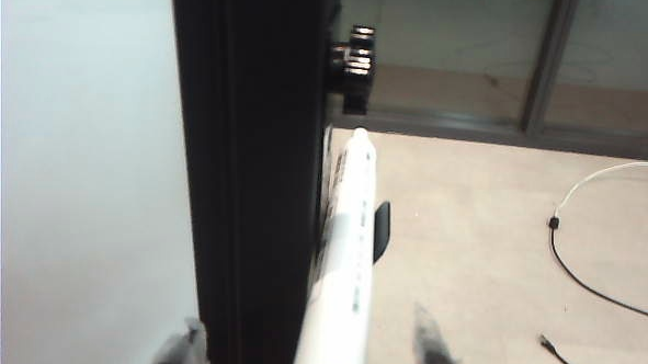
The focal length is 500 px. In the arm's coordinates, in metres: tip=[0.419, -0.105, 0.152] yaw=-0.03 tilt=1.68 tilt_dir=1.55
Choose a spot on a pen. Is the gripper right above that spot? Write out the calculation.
Pen: at (342, 266)
Where the gripper would land: (309, 355)
Error right in the image ≈ 0.005 m
Error up in the image ≈ 0.027 m
Image right, in the arm's axes = (cos(yaw), sin(yaw)) = (cos(-0.03), sin(-0.03)) = (1.000, -0.030)
Image up, in the arm's axes = (-sin(yaw), cos(yaw)) = (0.030, 1.000)
Move = error right * image right + error up * image up = 0.005 * (1.000, -0.030) + 0.027 * (0.030, 1.000) = (0.006, 0.027) m
Goal = tip + move = (0.419, -0.105) + (0.006, 0.027) = (0.425, -0.078) m
Length of the move = sqrt(0.006^2 + 0.027^2) = 0.028 m
Lined up (within 0.02 m)? 0.028 >= 0.02, so no
